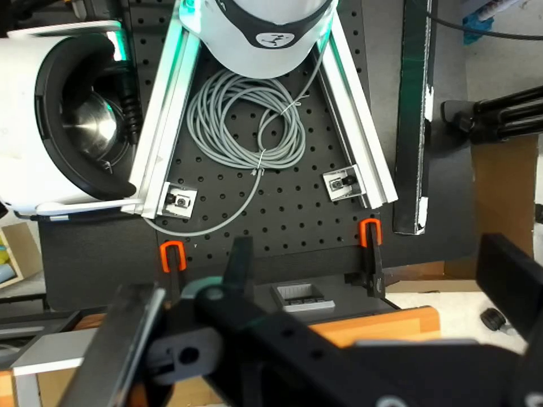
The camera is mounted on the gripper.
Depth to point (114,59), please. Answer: Its depth is about 497 millimeters.
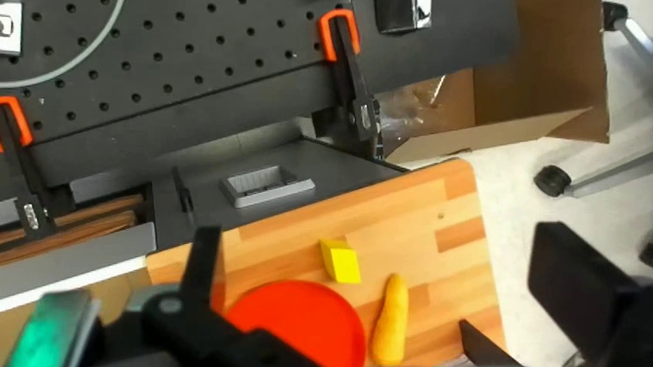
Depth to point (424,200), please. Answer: Its depth is about 682 millimeters.
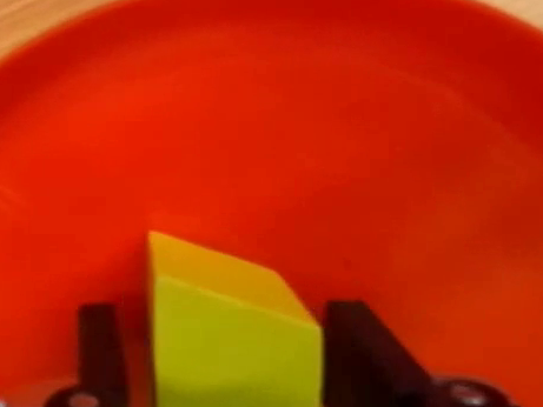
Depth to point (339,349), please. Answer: Its depth is about 165 millimeters.
